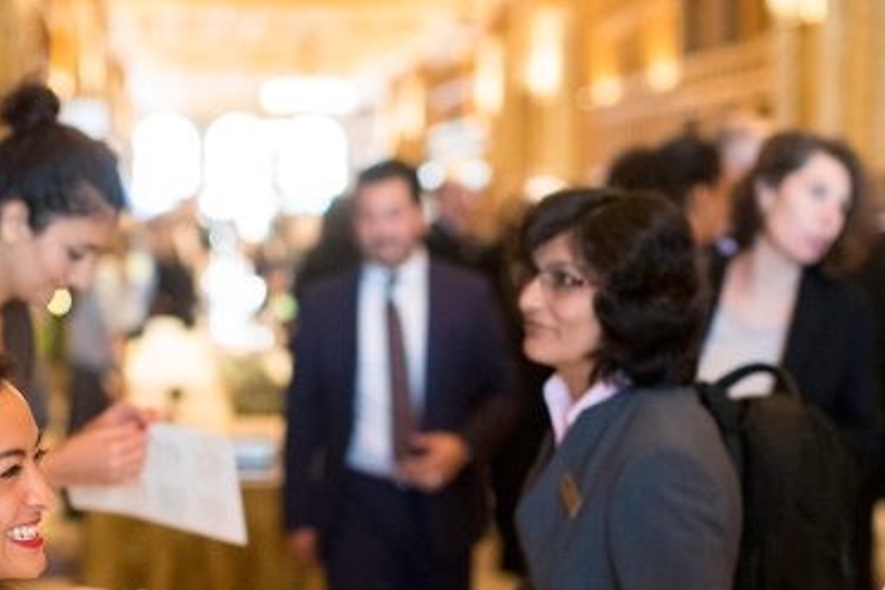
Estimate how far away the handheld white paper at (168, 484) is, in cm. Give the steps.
Endpoints: (67, 492), (247, 532)
True size ≈ 36.2 cm
Apparent size = √((247 - 67)² + (532 - 492)²) = 184 px
Focal length ≈ 1520 px
Depth = focal length × true size / apparent size = 1520 × 36.2 / 184 = 299.0 cm
